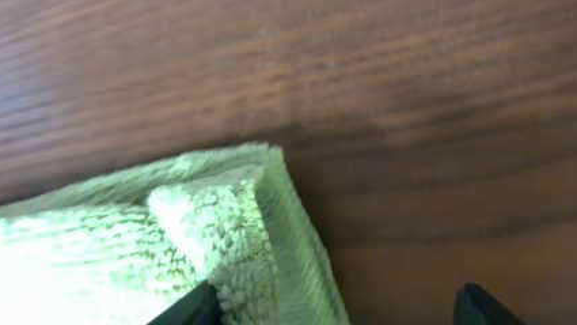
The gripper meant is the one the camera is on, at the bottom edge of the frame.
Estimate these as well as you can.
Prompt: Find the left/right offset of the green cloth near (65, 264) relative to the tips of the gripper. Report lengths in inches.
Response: Left 3.4 inches.

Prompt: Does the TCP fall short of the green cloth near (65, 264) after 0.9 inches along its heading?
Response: Yes.

